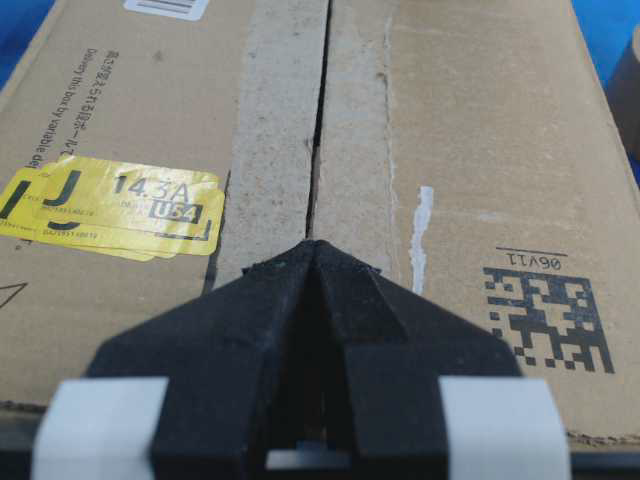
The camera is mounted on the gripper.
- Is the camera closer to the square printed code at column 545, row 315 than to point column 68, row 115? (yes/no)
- Yes.
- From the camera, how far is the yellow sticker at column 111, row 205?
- 181 mm.
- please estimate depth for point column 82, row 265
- 170 mm.
